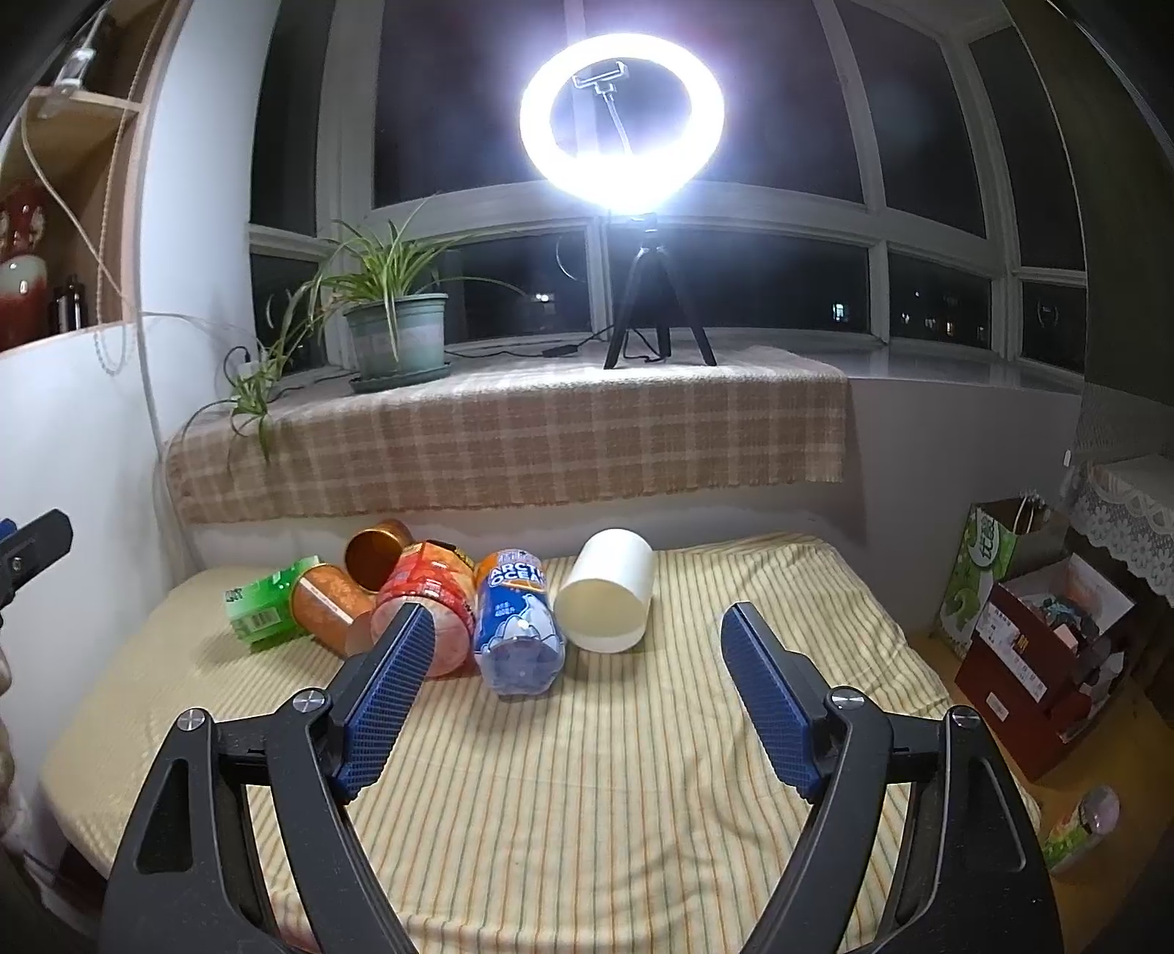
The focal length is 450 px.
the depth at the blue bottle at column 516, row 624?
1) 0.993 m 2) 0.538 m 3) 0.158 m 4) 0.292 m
4)
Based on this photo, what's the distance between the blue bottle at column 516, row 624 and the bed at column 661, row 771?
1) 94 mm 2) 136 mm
2)
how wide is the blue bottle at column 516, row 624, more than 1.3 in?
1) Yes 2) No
1)
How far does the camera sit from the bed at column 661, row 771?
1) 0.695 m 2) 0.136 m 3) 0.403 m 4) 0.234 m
4)
